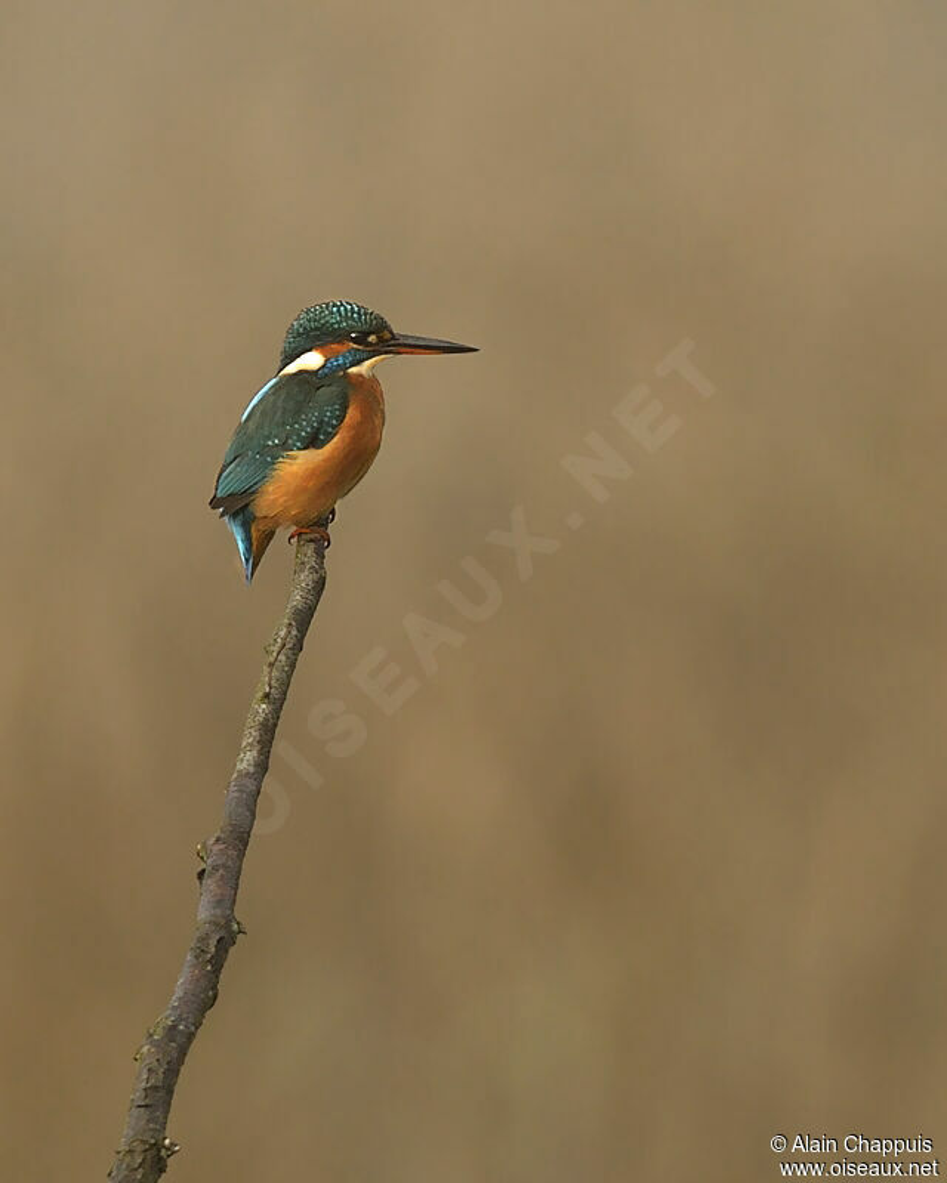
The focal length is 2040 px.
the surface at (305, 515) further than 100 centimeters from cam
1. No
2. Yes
1
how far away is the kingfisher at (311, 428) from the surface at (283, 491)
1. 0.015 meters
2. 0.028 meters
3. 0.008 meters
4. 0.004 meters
2
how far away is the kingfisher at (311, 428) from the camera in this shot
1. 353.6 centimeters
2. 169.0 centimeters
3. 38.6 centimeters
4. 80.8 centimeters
4
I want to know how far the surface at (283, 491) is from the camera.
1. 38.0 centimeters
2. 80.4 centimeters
2
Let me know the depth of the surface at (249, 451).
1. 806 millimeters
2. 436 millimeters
1
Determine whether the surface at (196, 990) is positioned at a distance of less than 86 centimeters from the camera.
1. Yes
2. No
1
